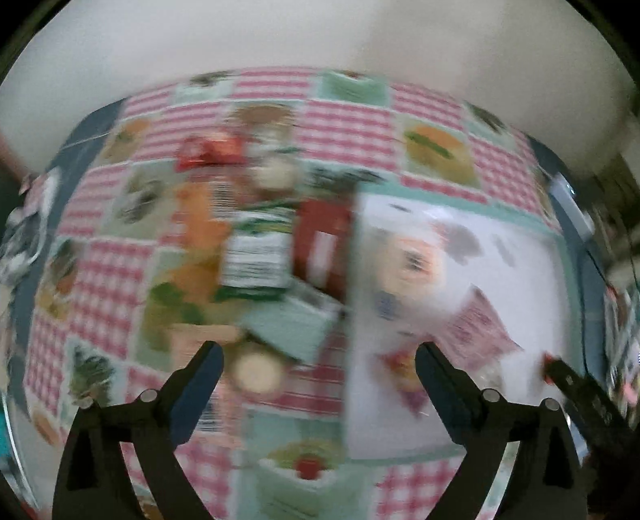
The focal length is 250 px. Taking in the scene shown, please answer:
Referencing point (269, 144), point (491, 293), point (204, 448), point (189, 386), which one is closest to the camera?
point (189, 386)

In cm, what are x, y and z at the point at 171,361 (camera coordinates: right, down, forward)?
(-12.8, 8.6, 17.5)

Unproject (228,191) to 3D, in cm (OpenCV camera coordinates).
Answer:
(-8.1, -6.2, 20.5)

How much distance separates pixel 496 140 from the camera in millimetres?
299

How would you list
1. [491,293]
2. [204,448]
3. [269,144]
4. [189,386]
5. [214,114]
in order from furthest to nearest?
[214,114] → [269,144] → [491,293] → [204,448] → [189,386]

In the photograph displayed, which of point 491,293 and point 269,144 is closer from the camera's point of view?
point 491,293

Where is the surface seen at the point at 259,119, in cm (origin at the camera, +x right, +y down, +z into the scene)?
(-7.9, -18.7, 28.6)

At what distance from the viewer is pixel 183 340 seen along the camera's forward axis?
15.3cm

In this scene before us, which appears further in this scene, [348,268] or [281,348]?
[348,268]

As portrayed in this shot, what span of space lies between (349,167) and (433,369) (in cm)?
22.4

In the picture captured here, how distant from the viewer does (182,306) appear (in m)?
0.19

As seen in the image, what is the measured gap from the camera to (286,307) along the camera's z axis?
170mm

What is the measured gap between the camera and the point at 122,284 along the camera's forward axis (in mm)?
198

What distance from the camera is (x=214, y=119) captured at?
0.29m

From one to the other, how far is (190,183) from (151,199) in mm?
55

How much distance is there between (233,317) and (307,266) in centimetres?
7.6

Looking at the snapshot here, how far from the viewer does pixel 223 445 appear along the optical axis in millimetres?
149

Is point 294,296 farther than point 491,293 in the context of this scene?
No

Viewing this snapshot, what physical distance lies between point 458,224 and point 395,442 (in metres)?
0.22

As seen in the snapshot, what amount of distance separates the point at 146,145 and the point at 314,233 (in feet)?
1.01

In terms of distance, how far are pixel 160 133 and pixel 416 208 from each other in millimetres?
370

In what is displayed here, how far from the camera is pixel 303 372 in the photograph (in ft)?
0.59

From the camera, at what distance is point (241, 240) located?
0.533 feet
